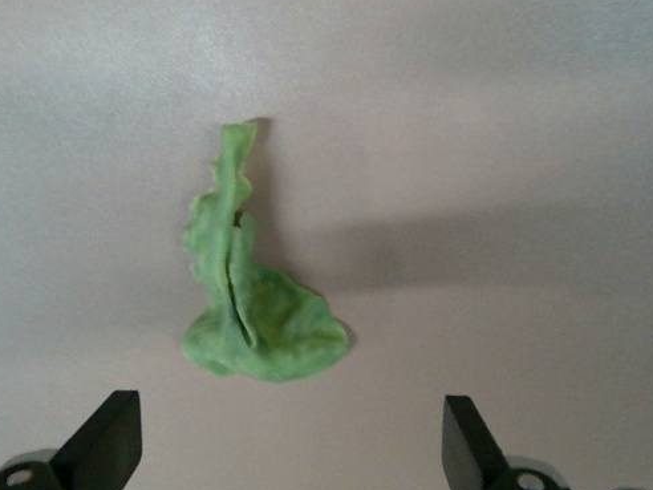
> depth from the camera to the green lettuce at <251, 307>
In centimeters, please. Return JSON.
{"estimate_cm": 23.3}
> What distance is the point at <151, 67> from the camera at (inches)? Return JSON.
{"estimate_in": 9.0}
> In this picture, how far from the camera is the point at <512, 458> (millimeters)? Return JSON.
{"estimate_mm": 284}
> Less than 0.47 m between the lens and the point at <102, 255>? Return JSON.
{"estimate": true}
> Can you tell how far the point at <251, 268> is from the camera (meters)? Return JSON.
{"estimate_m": 0.229}
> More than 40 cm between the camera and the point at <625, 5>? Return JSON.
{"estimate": false}
